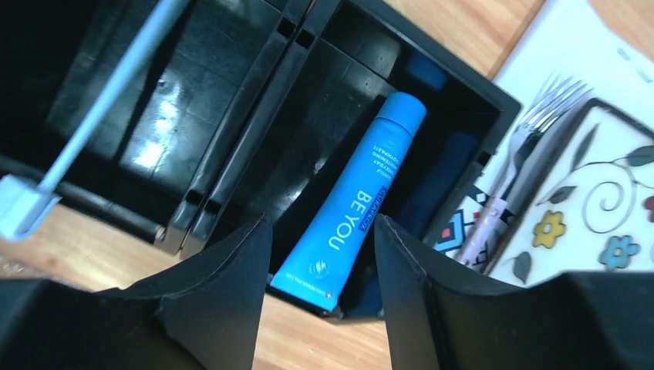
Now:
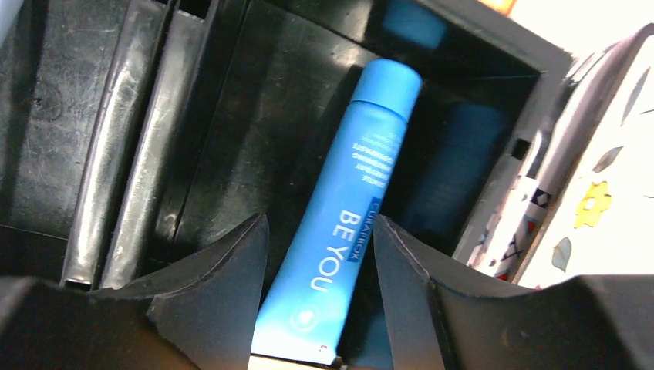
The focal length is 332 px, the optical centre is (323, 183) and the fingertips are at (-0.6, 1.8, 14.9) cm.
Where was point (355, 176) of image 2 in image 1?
[372, 168]
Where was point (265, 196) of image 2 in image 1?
[301, 179]
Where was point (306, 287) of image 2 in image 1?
[325, 243]
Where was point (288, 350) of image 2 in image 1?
[303, 290]
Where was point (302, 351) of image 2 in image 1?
[314, 293]
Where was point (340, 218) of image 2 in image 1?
[357, 196]
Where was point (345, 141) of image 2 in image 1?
[368, 143]
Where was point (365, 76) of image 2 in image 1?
[388, 102]
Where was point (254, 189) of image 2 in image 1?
[293, 172]
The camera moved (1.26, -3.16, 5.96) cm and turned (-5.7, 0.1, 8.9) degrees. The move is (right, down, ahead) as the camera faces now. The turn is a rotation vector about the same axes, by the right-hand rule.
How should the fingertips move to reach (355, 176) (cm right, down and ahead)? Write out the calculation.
Match in image 1: (372, 168)
Lens distortion: small
Without the rotation = (372, 168) rotated by (5.7, -0.1, -8.9) degrees = (366, 127)
Shift in y = 127 - 176 = -49 px
Pixels from centre = 127 - 183 = -56 px
Depth = (focal length * move down - pixels from centre * move ahead) / shift = (332 * (-3.16) - (-56) * 5.96) / (-49) = (-1049.12 - (-333.76)) / (-49) = -715.36 / (-49) = 14.6 cm
Right of the camera = (x - centre x) * depth / focal length = (355 - 323) * 14.6 / 332 = 1.4 cm
Down from the camera = (y - centre y) * depth / focal length = (176 - 183) * 14.6 / 332 = -0.3 cm
From the fingertips = (right, down, depth) - fingertips = (1.4, -0.3, 14.6) - (-0.6, 1.8, 14.9) = (2.0, -2.1, -0.3) cm
Between the fingers? maybe
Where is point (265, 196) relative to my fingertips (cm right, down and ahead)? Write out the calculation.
Match in image 1: (301, 179)
Lens distortion: small
Without the rotation = (301, 179) rotated by (5.7, -0.1, -8.9) degrees = (297, 149)
Shift in y = 149 - 196 = -47 px
Pixels from centre = 149 - 183 = -34 px
Depth = (focal length * move down - pixels from centre * move ahead) / shift = (332 * (-3.16) - (-34) * 5.96) / (-47) = (-1049.12 - (-202.64)) / (-47) = -846.48 / (-47) = 18.0 cm
Right of the camera = (x - centre x) * depth / focal length = (265 - 323) * 18.0 / 332 = -3.1 cm
Down from the camera = (y - centre y) * depth / focal length = (196 - 183) * 18.0 / 332 = 0.7 cm
From the fingertips = (right, down, depth) - fingertips = (-3.1, 0.7, 18.0) - (-0.6, 1.8, 14.9) = (-2.5, -1.1, 3.1) cm
Between the fingers? no
